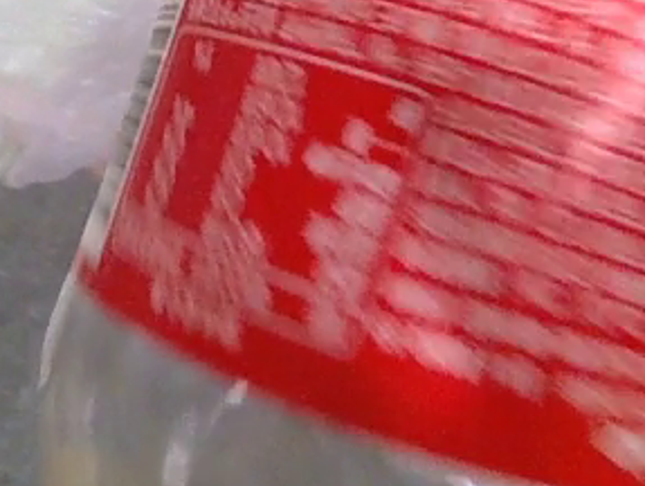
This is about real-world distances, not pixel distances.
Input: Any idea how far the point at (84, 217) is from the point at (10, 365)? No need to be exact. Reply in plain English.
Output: approx 0.19 m
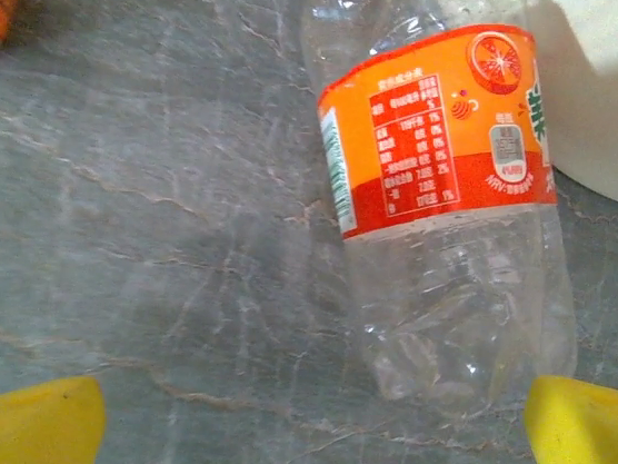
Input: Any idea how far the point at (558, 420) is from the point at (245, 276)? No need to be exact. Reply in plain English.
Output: approx 0.09 m
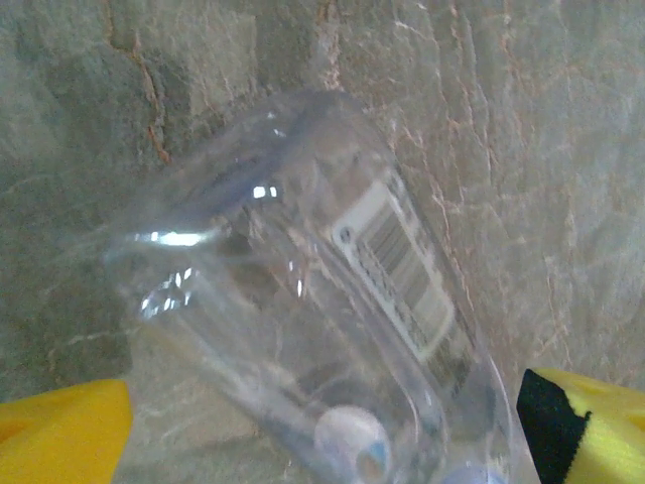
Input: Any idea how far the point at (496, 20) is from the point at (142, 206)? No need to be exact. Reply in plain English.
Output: approx 0.12 m
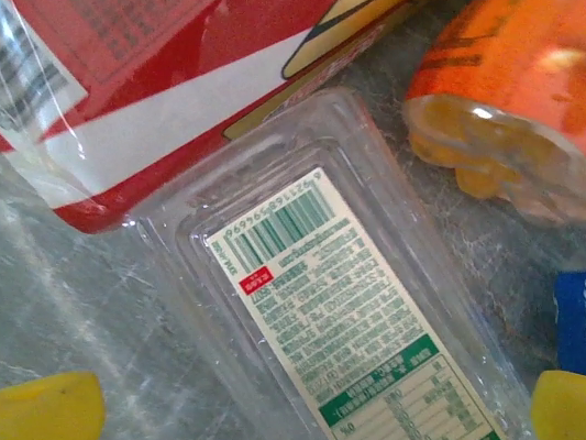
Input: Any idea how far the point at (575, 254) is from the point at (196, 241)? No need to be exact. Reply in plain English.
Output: approx 0.13 m
